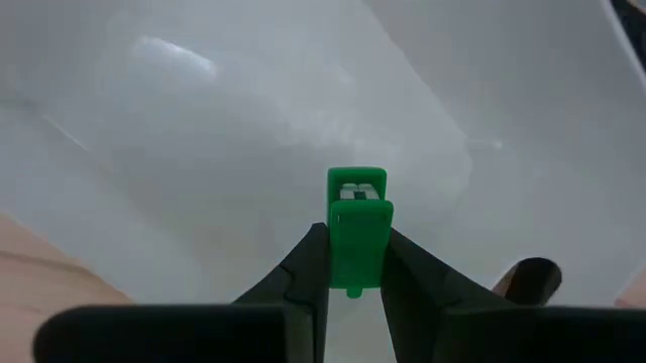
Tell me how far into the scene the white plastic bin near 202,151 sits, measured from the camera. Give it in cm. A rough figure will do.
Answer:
It's about 14 cm away.
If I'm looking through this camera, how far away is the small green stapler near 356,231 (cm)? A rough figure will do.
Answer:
Its depth is about 9 cm.
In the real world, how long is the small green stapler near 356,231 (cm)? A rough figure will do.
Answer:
Around 4 cm long.
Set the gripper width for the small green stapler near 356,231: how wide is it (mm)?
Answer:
About 17 mm across.
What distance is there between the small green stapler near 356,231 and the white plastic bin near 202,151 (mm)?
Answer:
About 83 mm apart.
